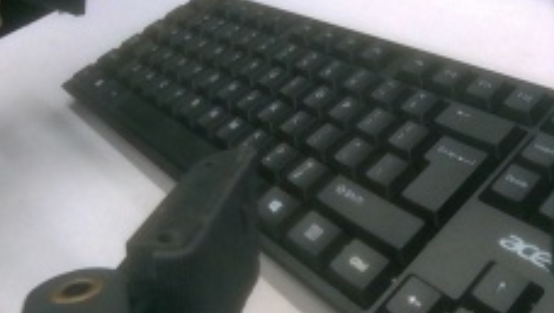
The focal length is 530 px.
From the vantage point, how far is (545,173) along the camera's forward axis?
17.7 cm

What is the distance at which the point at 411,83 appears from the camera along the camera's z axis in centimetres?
24.5

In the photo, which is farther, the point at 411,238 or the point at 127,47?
the point at 127,47

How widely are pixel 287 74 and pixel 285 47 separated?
3.2cm

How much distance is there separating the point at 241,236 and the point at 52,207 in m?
0.241

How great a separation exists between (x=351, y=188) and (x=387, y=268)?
0.133ft

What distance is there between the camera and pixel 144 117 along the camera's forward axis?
0.997ft

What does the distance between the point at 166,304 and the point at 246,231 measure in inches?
0.91

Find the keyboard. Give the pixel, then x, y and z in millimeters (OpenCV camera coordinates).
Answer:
(368, 149), at (38, -3, 217)

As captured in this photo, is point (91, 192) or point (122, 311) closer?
point (122, 311)

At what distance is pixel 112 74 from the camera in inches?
14.07

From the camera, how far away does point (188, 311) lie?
0.230 feet

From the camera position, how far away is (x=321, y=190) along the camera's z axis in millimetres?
216

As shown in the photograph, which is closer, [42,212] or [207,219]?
[207,219]

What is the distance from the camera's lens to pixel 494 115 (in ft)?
0.669

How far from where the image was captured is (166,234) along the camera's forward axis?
0.242ft

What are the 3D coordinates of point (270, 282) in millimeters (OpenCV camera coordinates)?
(-2, 50, 212)

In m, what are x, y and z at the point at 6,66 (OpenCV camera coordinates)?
(-0.219, -0.074, 0.470)
